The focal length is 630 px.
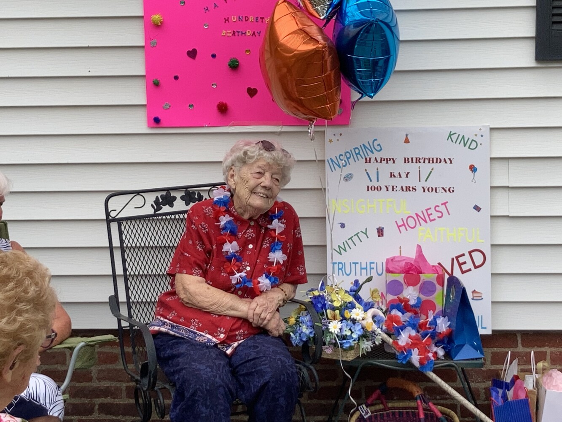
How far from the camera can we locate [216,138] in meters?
3.12

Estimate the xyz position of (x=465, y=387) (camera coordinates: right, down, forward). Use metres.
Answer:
(0.81, 0.78, 2.76)

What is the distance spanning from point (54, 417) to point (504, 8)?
105 inches

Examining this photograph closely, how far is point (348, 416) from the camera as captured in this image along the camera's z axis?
3.21 meters

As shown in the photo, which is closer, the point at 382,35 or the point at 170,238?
the point at 382,35

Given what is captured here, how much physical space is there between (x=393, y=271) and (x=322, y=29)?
1.18 meters

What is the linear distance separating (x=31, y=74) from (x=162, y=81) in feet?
2.15

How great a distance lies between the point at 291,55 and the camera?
97.4 inches

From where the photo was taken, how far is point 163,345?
2623mm

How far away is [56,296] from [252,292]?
4.27 ft

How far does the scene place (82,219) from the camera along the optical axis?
3168mm

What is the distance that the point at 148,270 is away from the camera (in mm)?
3141

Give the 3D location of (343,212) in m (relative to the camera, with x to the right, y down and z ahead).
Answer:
(0.31, 0.01, 3.09)

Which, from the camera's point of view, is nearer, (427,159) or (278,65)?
(278,65)

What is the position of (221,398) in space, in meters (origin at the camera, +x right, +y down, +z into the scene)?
(-0.23, 0.71, 2.37)

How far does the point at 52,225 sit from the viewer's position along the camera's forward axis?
319 centimetres

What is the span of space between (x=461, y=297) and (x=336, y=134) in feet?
3.20

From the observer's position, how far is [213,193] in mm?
2795

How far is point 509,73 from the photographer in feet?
9.88

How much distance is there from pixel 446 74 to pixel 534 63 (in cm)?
41

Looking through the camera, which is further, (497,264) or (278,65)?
(497,264)
